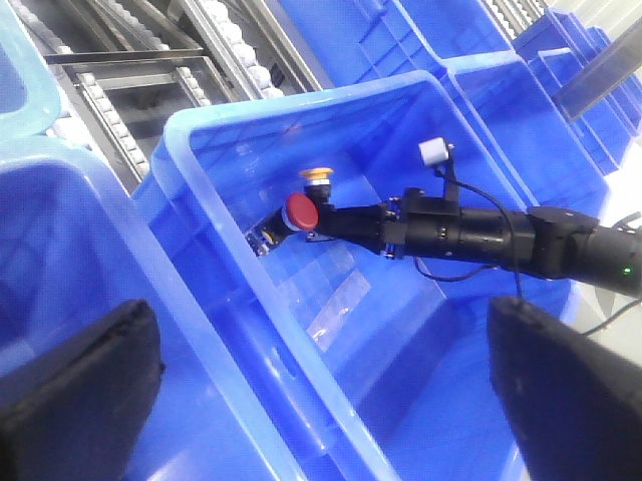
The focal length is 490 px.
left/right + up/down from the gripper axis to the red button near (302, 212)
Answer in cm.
1.3 centimetres to the left, 8.1 centimetres down.
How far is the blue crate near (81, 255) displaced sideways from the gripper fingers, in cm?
12.2 centimetres to the left.
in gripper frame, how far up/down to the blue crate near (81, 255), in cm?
3.5 centimetres down.
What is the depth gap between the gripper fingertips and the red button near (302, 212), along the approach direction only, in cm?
~33.1 centimetres.
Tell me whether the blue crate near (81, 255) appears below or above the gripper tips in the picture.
Above.
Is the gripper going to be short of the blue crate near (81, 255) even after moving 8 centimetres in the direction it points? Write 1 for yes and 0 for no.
1
